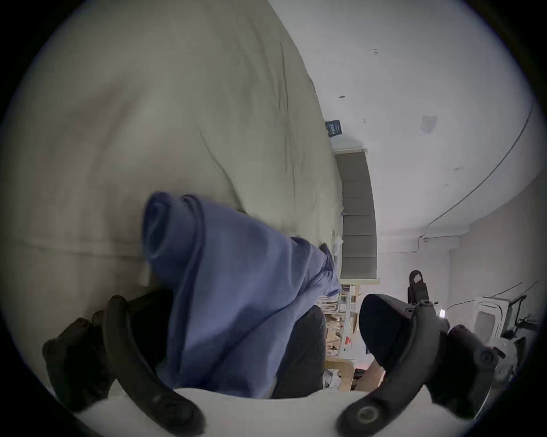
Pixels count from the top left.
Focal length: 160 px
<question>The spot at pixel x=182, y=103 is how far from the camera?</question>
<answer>0.082 m</answer>
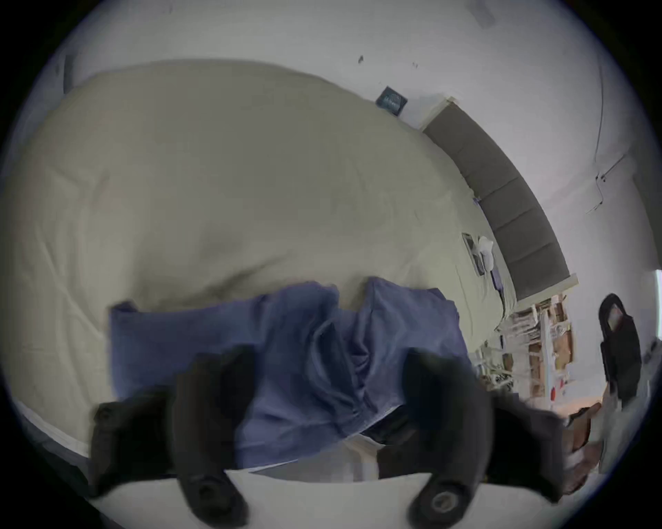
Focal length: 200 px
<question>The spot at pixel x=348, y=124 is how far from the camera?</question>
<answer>0.454 m</answer>
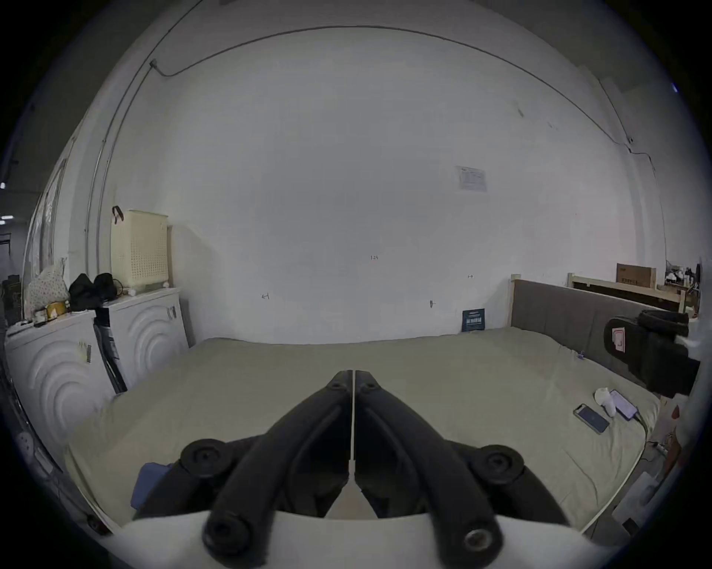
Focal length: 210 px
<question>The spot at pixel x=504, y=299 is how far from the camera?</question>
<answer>1.221 m</answer>
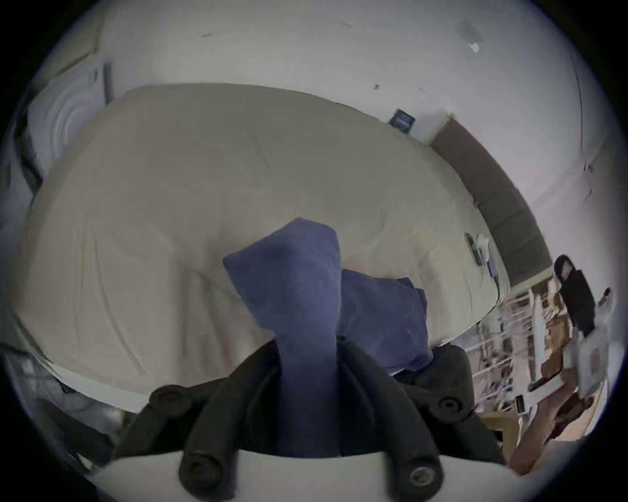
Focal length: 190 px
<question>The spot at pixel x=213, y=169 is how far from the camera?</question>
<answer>0.310 m</answer>
